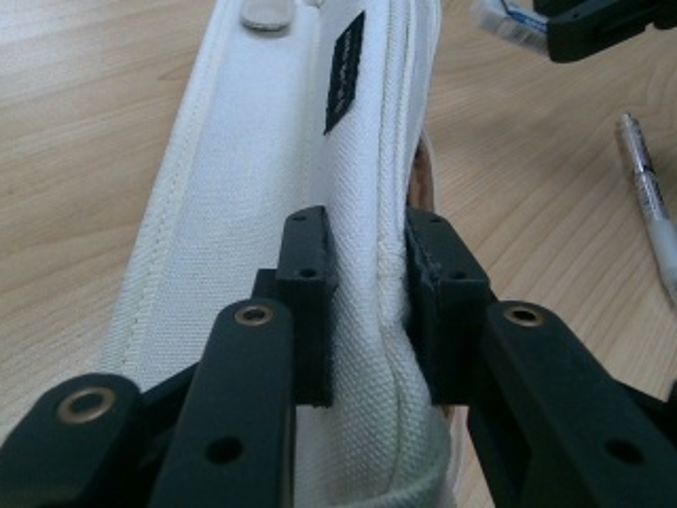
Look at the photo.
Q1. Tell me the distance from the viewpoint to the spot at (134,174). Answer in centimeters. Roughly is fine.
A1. approx. 18 cm

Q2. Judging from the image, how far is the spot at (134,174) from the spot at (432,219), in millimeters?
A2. approx. 133 mm

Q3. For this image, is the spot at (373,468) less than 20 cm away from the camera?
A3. yes

